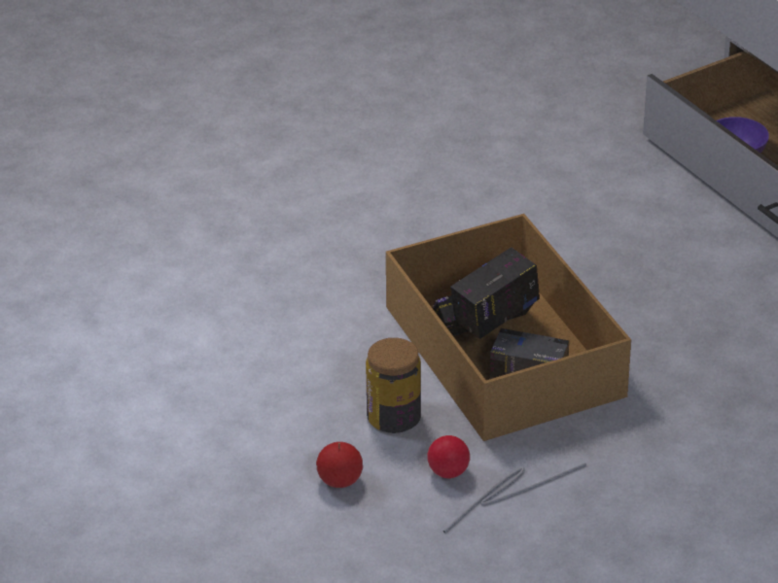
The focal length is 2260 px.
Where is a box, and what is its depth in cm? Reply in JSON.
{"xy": [495, 292], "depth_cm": 363.6}
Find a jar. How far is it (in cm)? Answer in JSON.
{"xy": [393, 385], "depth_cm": 354.0}
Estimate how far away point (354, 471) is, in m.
3.475
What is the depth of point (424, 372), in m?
3.728
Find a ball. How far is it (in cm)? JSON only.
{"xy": [448, 457], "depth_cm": 348.0}
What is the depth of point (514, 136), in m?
4.277
